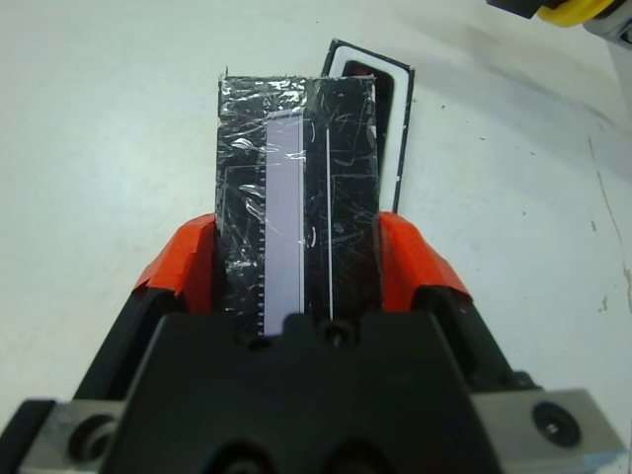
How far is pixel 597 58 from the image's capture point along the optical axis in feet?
0.88

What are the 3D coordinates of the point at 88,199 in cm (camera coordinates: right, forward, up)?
(-9.1, 12.9, 2.1)

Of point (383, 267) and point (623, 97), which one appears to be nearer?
point (383, 267)

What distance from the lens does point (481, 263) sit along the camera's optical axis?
0.515 ft

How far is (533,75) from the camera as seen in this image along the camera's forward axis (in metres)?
0.23

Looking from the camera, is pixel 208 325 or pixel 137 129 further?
pixel 137 129

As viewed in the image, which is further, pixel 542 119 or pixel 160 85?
pixel 542 119

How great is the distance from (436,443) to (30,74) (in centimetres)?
21.8

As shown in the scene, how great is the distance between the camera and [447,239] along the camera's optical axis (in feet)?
0.52

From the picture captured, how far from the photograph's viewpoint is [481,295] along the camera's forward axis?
0.492ft

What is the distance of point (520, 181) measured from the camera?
0.607 feet

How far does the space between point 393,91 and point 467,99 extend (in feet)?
0.27

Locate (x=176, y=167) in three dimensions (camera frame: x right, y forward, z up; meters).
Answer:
(-0.058, 0.142, 0.039)

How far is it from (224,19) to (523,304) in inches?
9.41

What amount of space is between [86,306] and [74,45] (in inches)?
5.62

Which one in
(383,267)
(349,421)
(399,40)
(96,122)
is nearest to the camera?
(349,421)

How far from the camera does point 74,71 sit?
0.492ft

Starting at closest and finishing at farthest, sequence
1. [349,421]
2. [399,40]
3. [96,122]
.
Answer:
[349,421] → [96,122] → [399,40]

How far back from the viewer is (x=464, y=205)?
169 mm

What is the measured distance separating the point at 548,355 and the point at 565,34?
1.036ft

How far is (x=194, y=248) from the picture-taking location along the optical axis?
0.306ft

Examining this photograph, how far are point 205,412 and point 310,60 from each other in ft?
0.66

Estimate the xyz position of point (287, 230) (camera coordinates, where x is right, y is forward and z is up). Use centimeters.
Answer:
(-0.3, 10.5, 0.6)
